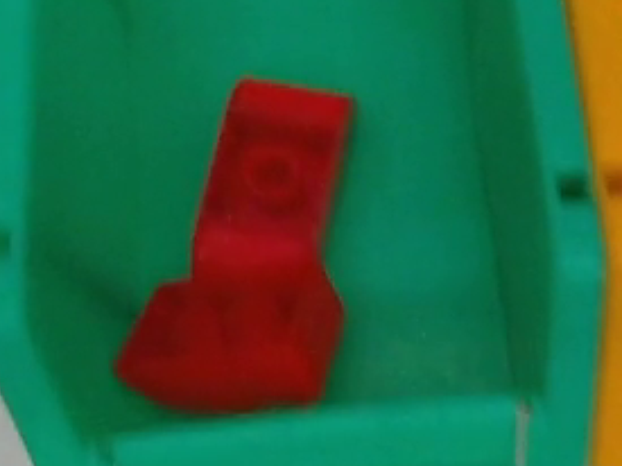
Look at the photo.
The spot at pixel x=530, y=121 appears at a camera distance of eighteen centimetres.
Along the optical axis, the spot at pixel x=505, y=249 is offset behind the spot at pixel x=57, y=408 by four centimetres.
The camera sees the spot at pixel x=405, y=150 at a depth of twenty-six centimetres.
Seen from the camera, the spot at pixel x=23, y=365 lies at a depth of eighteen centimetres.
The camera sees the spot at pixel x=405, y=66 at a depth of twenty-seven centimetres.
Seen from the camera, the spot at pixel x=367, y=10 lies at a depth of twenty-seven centimetres.
